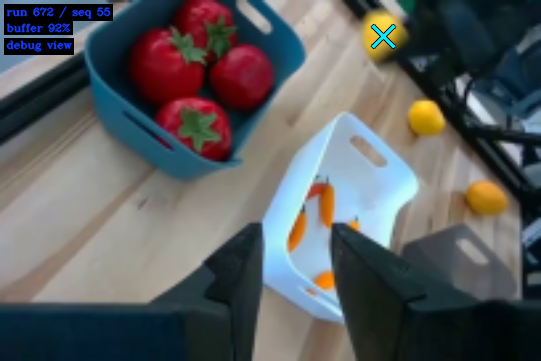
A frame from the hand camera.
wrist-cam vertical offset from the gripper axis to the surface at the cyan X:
88 mm up
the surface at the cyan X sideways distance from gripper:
118 mm to the right
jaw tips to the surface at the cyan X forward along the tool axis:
313 mm
